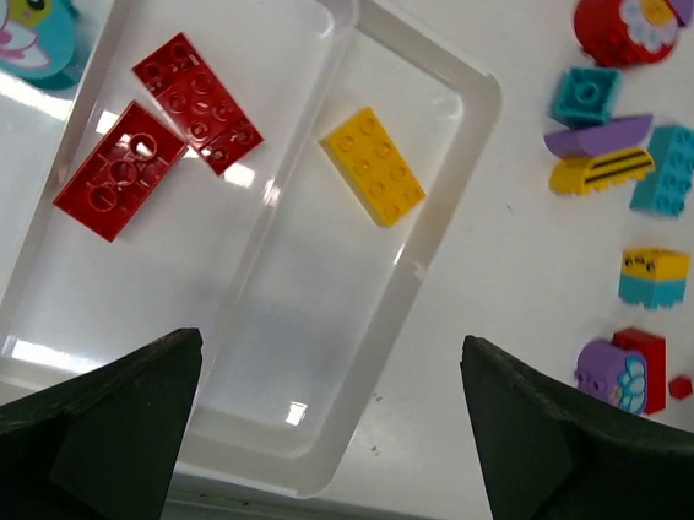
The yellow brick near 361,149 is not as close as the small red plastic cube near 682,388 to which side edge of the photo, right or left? Right
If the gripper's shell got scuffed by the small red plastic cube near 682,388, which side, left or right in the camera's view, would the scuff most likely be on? Right
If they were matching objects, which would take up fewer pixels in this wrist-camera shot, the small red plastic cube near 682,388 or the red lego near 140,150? The small red plastic cube
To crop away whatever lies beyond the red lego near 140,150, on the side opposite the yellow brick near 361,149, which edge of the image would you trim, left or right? Left
